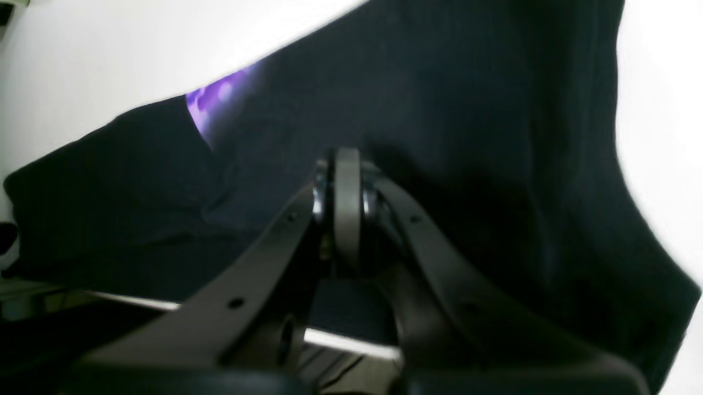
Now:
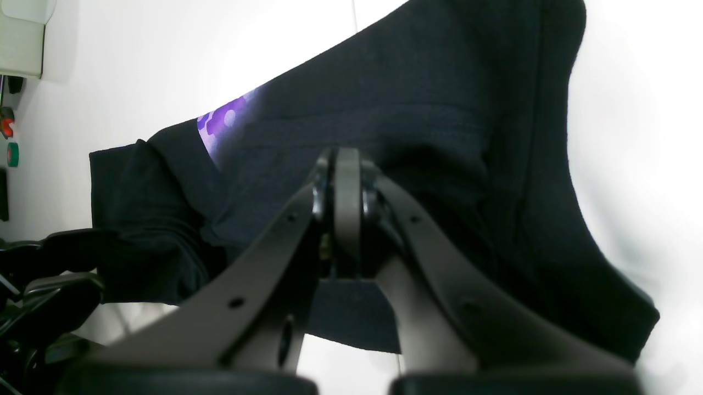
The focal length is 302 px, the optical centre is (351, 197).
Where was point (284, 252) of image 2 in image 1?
on the gripper
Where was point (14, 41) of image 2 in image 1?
out of view
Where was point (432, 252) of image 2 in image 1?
on the gripper
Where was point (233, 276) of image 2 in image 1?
on the gripper
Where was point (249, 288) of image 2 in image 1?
on the gripper
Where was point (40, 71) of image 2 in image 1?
out of view
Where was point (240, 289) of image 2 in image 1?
on the gripper
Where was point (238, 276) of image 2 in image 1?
on the gripper
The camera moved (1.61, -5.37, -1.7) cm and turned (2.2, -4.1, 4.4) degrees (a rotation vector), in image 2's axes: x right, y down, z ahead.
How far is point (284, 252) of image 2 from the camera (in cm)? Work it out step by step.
Match in image 1: it moves with the camera, so can't triangulate
Estimated depth ~ 7.2 cm
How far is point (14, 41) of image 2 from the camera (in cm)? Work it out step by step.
Match in image 1: out of view, so can't triangulate
Estimated depth ~ 51.2 cm
